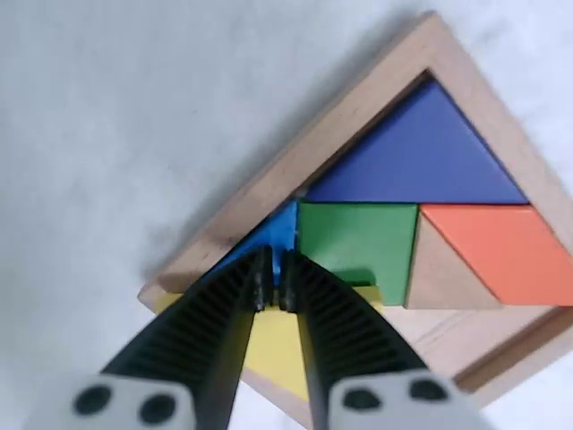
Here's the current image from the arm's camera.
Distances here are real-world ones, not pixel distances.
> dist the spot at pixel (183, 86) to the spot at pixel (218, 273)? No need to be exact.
5 cm
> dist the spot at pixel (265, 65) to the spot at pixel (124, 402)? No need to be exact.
9 cm
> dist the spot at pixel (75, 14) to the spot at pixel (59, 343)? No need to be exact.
11 cm
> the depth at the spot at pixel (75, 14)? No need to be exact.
11 cm
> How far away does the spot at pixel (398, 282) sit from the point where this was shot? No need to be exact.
13 cm
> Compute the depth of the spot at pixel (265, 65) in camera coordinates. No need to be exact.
12 cm
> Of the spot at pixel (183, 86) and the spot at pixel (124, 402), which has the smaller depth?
the spot at pixel (124, 402)
